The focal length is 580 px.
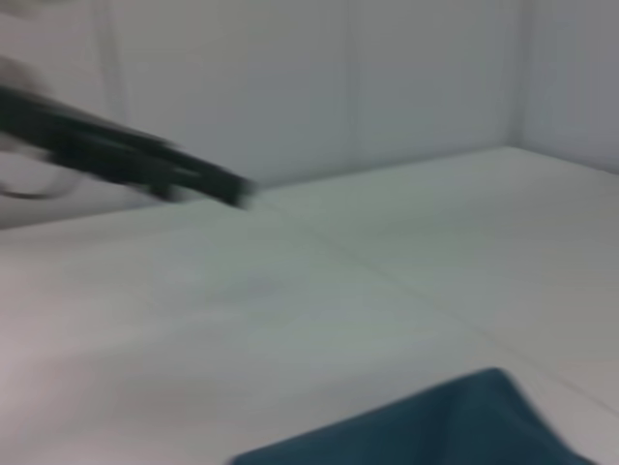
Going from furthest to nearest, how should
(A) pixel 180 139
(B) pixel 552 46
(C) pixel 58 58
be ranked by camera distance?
(B) pixel 552 46 > (A) pixel 180 139 > (C) pixel 58 58

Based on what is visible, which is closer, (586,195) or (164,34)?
(164,34)

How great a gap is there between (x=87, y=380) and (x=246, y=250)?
280mm

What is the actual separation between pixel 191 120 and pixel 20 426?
0.532 metres

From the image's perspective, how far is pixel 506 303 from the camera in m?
0.601

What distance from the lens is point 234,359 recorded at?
1.657ft

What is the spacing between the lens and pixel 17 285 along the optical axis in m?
0.627

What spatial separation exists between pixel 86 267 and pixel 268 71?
407 mm

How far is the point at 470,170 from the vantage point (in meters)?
1.058

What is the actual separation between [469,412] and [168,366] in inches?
9.67

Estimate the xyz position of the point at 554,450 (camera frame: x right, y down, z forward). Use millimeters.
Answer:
(163, 147, 404)

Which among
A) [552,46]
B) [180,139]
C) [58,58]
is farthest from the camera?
[552,46]

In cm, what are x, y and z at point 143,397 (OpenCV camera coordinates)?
(-13.3, 12.6, 45.9)

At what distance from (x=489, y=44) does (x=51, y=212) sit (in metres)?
0.791

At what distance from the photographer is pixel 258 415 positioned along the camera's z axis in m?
0.439

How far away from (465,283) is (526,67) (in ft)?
2.125

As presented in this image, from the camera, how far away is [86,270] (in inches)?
26.01

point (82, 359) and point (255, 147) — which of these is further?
point (255, 147)

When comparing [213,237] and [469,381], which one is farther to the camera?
[213,237]

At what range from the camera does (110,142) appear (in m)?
0.427

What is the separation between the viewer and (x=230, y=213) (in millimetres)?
839

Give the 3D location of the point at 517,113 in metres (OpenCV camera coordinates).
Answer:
(0.400, -0.238, 1.166)

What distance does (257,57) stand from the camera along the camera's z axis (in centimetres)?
87.3
